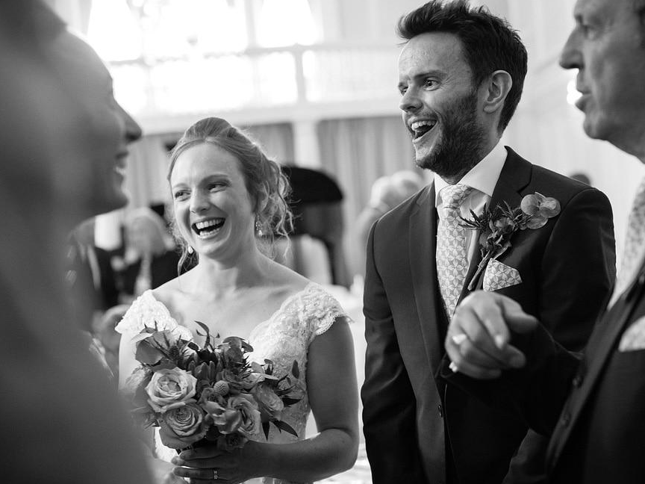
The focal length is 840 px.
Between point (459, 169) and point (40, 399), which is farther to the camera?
point (459, 169)

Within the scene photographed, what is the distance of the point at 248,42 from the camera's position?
1866 centimetres

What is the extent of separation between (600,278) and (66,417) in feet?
6.44

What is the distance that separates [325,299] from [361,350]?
2943 mm

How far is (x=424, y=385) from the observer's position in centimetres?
256

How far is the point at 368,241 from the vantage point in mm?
2922

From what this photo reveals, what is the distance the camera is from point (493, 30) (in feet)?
9.14

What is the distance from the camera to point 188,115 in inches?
676

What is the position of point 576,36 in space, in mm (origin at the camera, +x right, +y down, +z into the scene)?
(522, -421, 1730)

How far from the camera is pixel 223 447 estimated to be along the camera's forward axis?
7.62 ft

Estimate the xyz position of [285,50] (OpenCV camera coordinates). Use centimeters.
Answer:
(-77, -397, 1748)

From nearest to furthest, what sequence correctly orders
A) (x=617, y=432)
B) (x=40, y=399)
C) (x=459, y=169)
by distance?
(x=40, y=399), (x=617, y=432), (x=459, y=169)

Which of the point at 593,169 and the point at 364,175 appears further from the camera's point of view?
the point at 364,175

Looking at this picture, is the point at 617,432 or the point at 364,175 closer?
the point at 617,432

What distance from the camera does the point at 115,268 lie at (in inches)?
361

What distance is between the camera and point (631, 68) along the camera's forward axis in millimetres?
1599

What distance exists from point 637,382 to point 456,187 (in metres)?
1.28

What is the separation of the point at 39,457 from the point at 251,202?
2456 mm

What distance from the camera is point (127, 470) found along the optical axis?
74 centimetres

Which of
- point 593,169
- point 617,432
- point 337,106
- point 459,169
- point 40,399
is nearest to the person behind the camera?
point 40,399

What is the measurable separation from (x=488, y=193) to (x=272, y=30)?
55.3 feet

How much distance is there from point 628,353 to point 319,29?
711 inches

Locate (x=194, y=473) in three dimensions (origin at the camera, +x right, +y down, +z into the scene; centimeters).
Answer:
(-37, 67, 244)
